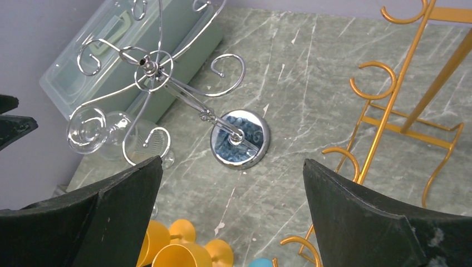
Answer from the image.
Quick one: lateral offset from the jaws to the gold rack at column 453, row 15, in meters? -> 0.176 metres to the right
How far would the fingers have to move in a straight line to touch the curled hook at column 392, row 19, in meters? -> 0.192 metres
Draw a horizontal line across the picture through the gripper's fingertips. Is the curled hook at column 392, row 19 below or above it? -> above
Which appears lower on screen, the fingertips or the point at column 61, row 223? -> the point at column 61, row 223
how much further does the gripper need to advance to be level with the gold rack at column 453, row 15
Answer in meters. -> 0.115 metres
